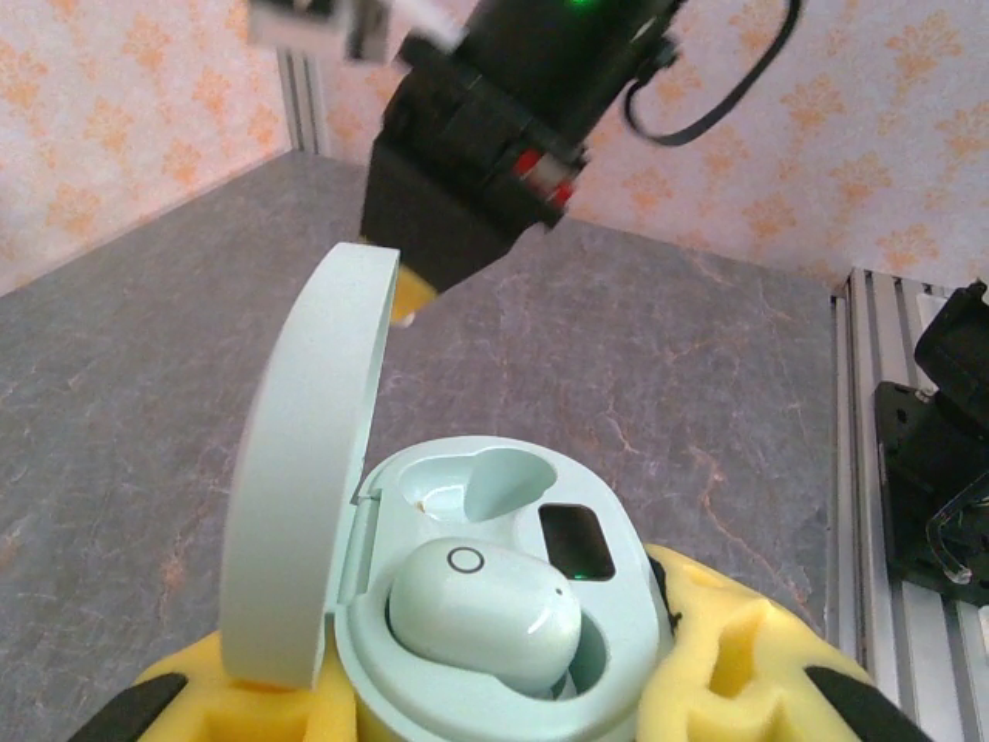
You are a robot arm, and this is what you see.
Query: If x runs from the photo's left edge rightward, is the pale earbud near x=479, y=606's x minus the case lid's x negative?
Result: no
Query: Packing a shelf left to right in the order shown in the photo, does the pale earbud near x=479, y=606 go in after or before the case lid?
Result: after
